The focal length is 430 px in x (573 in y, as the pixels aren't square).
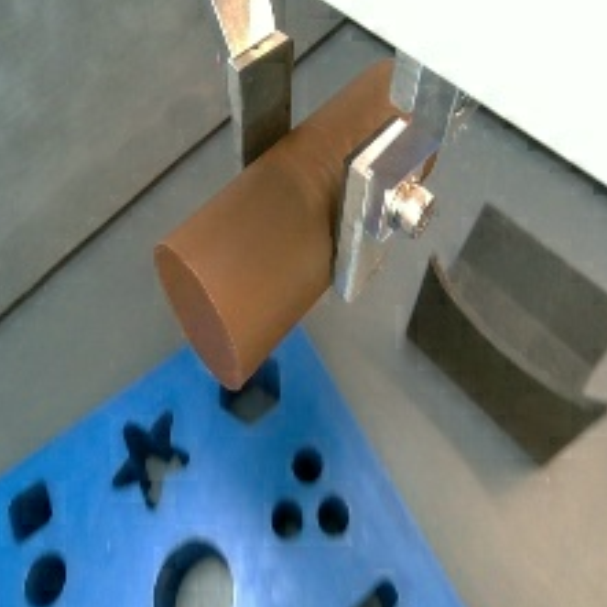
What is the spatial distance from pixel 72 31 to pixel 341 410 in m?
0.332

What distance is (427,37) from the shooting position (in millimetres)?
76

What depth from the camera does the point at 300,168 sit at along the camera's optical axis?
13.6 cm

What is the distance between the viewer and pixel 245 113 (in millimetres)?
139

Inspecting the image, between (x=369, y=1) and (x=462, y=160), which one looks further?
(x=462, y=160)

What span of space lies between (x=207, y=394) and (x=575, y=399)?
0.223 meters

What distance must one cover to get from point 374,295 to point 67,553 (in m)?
0.262

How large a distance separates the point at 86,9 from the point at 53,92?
6.3 cm

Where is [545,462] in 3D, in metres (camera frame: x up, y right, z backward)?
(-0.083, 0.168, -0.307)

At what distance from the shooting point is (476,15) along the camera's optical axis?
0.224ft

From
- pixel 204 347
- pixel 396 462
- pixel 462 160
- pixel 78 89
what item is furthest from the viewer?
pixel 462 160

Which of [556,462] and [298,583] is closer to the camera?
[298,583]

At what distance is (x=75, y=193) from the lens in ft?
1.219

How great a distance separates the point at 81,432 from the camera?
260mm

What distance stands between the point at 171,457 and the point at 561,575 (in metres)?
0.264

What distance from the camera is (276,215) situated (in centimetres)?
12.8

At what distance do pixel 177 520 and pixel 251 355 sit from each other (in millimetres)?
153

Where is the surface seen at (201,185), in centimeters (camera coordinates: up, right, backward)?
(8.7, -10.0, -41.8)

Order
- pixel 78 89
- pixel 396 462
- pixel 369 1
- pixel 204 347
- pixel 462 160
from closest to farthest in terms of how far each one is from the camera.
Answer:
pixel 369 1 → pixel 204 347 → pixel 396 462 → pixel 78 89 → pixel 462 160

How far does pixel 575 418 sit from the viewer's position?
269 mm

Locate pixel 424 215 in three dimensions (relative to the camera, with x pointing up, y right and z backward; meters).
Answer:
(0.017, 0.031, -0.114)

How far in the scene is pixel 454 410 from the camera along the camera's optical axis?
0.328 metres

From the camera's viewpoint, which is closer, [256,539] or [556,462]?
[256,539]
